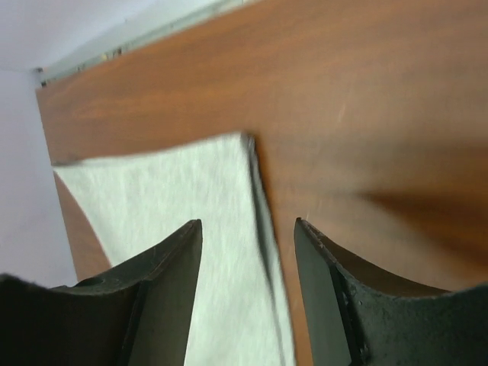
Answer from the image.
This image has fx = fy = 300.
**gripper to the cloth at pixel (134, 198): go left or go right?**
Left, no doubt.

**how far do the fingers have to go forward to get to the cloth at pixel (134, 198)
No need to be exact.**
It's 14 cm.

